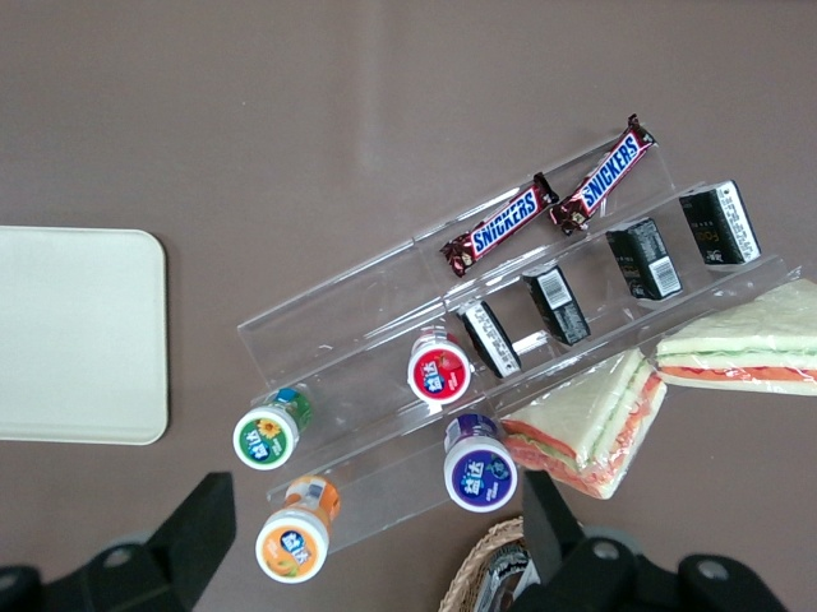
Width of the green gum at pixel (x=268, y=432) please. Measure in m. 0.051 metres
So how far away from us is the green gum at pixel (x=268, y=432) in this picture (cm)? 43.7 centimetres
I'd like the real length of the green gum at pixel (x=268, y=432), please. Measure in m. 0.090 metres
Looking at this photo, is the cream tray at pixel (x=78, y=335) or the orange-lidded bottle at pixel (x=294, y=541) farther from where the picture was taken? the cream tray
